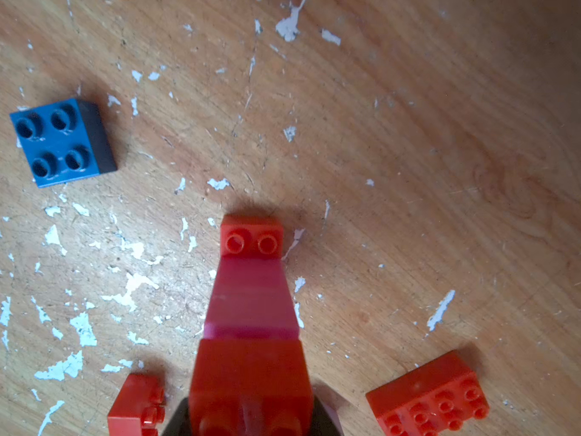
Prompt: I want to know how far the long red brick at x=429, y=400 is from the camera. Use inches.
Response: About 6.9 inches.

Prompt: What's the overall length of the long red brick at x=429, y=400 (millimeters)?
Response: About 63 millimeters.

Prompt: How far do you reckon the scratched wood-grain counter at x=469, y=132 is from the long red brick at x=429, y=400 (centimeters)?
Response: About 14.6 centimeters.

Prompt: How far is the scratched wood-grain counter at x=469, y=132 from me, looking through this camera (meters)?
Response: About 0.148 meters.

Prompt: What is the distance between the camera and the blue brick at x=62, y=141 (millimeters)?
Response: About 131 millimeters.

